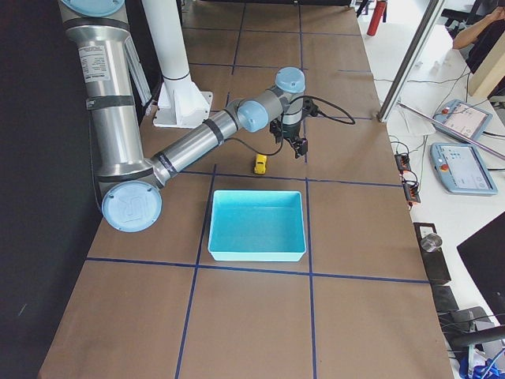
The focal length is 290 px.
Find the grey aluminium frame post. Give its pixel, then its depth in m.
(431, 13), 1.027 m
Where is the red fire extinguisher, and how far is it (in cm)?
(379, 12), 196.1 cm
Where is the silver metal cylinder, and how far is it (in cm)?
(432, 242), 109.0 cm
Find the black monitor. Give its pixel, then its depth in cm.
(483, 253), 90.6 cm
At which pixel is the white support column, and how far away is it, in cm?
(181, 103), 137.1 cm
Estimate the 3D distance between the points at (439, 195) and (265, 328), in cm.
98.9
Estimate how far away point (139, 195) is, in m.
0.604
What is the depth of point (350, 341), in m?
0.889
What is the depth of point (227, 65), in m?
1.709
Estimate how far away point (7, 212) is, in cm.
78.2
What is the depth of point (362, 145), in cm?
135.2
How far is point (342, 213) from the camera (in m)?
1.147
